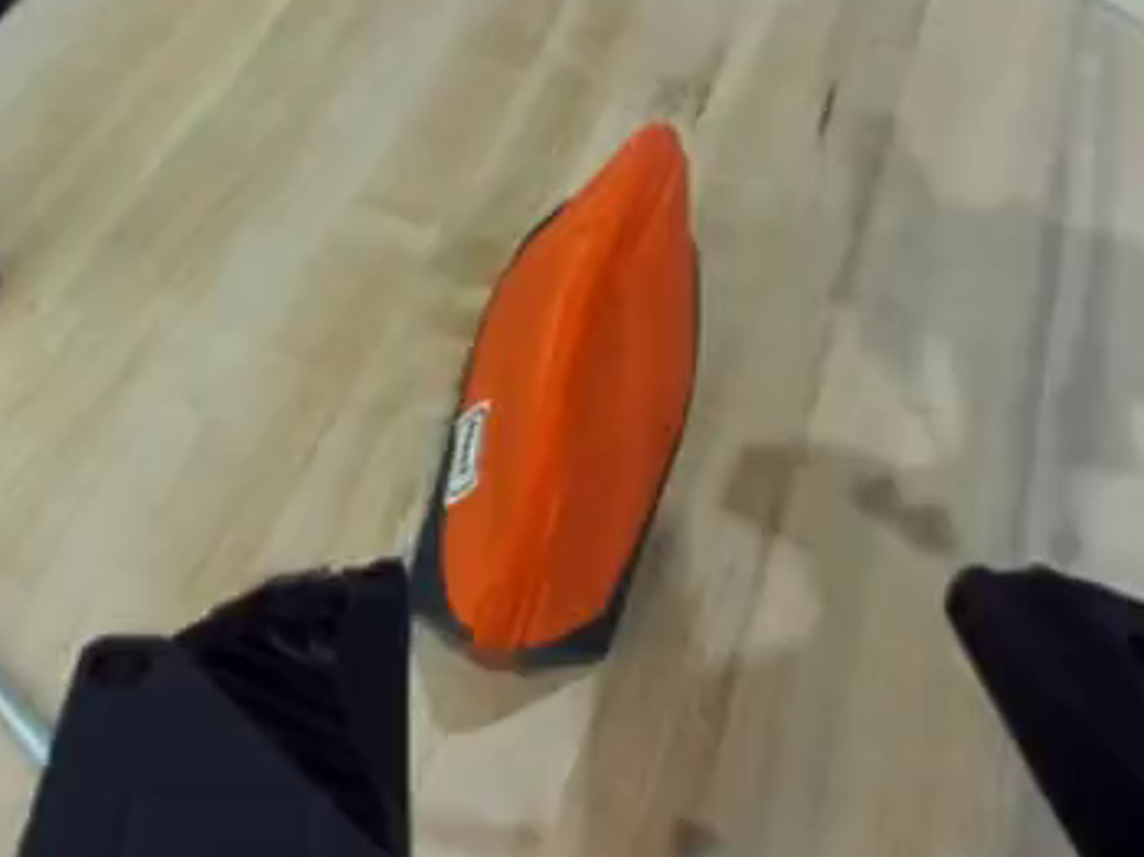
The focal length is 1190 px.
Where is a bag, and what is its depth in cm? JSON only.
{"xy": [570, 394], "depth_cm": 38.2}
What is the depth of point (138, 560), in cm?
45.1
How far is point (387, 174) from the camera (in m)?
0.571
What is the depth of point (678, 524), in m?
0.467
